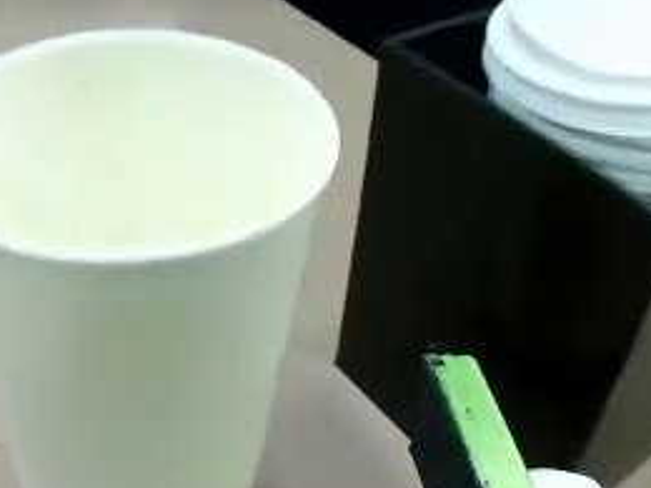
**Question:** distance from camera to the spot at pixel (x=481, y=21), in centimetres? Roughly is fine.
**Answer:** 30

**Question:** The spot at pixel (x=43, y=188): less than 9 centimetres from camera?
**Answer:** no

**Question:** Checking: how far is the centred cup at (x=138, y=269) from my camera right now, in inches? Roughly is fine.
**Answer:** 6

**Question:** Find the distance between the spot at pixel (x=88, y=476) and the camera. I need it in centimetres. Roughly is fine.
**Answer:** 20

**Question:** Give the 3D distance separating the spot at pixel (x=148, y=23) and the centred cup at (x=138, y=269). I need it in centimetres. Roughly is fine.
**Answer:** 45

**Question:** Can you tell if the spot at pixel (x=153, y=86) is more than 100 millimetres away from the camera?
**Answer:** yes

